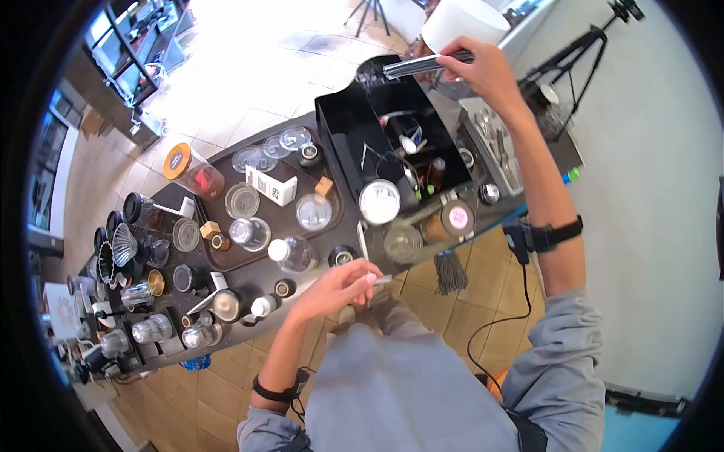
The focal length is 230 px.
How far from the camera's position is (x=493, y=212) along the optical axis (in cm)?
81.7

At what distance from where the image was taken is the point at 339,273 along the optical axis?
1.150 ft

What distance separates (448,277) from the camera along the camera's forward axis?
1.598m

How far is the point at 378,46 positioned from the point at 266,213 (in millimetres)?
2323

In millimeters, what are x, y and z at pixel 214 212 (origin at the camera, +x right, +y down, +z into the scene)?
(-513, -51, 580)

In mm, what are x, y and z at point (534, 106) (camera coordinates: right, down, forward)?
(863, -693, 967)

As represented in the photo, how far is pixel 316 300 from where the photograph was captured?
1.084 ft

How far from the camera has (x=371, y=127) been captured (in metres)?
0.691

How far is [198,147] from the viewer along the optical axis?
1429 millimetres

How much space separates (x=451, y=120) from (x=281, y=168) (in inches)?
24.85

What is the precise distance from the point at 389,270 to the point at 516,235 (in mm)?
431

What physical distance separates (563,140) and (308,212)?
5.112 feet

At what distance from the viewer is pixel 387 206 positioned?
0.564 meters

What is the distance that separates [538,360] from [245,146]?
870 millimetres

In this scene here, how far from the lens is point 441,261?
1.597 m

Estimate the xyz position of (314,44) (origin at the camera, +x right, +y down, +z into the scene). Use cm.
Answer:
(-72.2, -200.2, 185.1)

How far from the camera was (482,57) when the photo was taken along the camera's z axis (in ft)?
0.712
